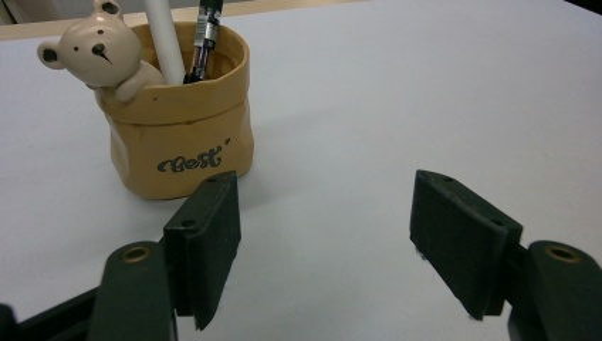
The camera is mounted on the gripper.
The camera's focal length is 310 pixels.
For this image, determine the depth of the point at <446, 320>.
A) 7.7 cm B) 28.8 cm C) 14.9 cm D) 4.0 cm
C
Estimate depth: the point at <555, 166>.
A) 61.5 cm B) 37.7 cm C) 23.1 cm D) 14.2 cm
C
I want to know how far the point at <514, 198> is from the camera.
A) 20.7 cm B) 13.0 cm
A
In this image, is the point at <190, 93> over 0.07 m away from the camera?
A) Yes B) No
A
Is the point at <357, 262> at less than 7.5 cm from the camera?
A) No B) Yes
A
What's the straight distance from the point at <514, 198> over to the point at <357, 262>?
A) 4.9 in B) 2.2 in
A
